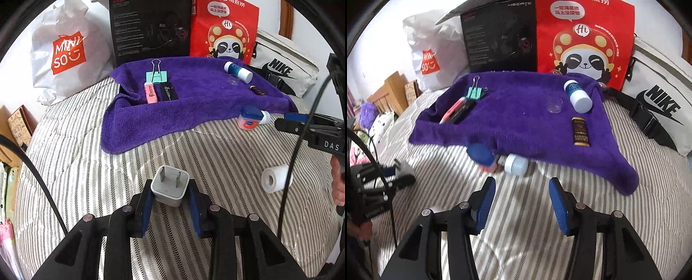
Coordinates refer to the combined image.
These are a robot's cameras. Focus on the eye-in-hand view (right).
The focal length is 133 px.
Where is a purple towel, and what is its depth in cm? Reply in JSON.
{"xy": [520, 120], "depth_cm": 21.6}
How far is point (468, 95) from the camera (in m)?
0.28
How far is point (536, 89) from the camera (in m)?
0.28
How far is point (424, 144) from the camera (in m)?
0.20
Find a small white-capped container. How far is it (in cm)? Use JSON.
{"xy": [516, 164], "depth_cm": 14.6}
